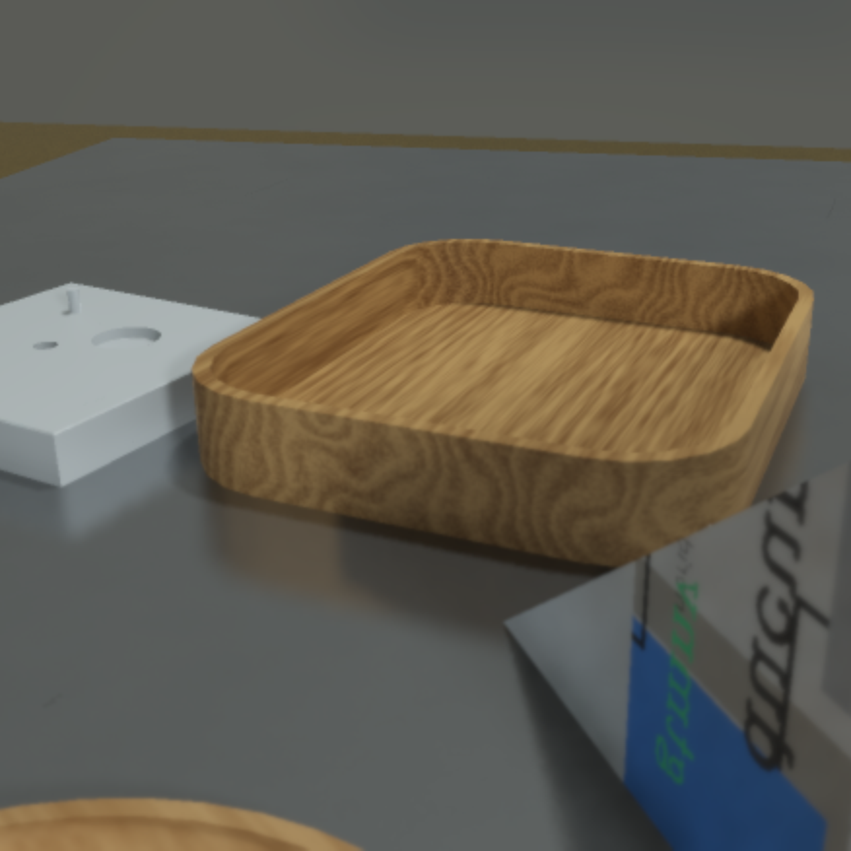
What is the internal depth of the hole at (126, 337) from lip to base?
0.4 cm
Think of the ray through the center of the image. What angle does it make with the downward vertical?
66°
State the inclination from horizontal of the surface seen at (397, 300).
90°
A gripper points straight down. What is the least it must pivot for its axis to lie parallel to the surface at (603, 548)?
0°
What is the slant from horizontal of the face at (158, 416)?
90°
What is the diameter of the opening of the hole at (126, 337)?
2.2 cm
